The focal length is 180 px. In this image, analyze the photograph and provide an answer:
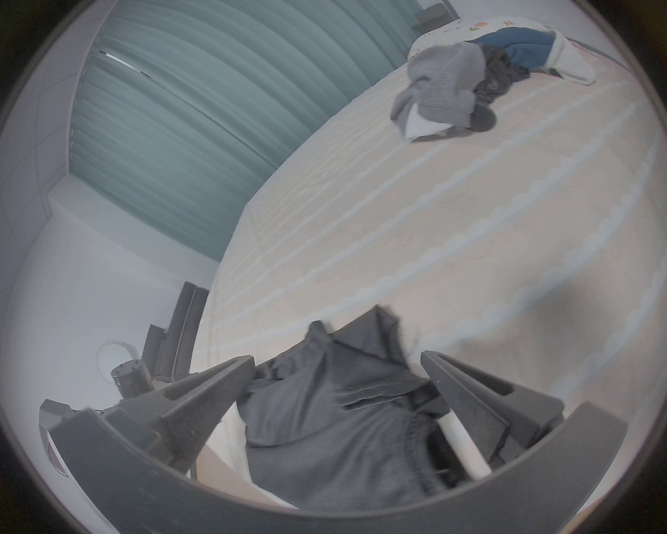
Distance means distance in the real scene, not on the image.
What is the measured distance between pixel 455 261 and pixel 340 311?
0.140 m

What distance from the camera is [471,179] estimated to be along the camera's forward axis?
16.5cm

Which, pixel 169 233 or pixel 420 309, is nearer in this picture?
pixel 420 309

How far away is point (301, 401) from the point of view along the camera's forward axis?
0.172m

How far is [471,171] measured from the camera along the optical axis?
6.58 inches

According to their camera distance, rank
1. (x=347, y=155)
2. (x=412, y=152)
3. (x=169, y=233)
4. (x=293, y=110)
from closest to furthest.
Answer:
(x=412, y=152)
(x=347, y=155)
(x=293, y=110)
(x=169, y=233)

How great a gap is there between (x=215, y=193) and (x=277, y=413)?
6.252ft

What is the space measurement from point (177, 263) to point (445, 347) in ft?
8.653

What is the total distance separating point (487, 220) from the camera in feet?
0.456

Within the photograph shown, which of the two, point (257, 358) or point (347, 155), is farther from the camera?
point (347, 155)

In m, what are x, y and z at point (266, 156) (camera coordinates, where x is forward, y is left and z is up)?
(1.269, 0.538, 0.902)

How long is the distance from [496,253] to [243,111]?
160.4cm

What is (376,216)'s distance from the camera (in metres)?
0.249

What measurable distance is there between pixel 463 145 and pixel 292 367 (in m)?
0.382

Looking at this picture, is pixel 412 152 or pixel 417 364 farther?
pixel 412 152

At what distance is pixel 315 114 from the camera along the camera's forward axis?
3.433 ft

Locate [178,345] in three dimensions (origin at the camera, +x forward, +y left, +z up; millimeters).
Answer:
(1514, 1718, -851)

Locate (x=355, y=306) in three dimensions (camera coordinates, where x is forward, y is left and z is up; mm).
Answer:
(209, -26, -45)

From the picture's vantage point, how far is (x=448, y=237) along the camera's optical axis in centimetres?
16.3

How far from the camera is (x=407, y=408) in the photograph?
114 mm

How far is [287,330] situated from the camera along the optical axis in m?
0.276

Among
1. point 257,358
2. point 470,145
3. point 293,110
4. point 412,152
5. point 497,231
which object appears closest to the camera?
point 497,231

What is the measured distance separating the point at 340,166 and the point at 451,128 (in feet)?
0.869
